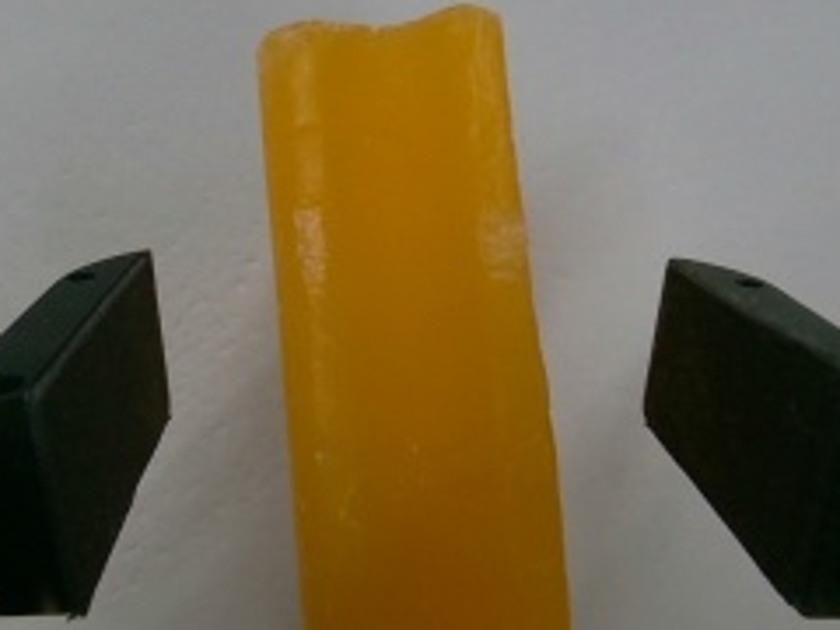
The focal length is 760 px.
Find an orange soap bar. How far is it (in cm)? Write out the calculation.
Pixel: (414, 379)
Edge pixels: (287, 398), (545, 372)
Size in the image = √((545 − 287)² + (398 − 372)²) = 259 px
Physical size ≈ 2.8 cm
Depth = focal length × physical size / size in the image = 760 × 2.8 / 259 = 8.2 cm
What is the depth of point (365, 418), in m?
0.08
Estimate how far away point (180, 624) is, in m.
0.14
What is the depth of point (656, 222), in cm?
15.3
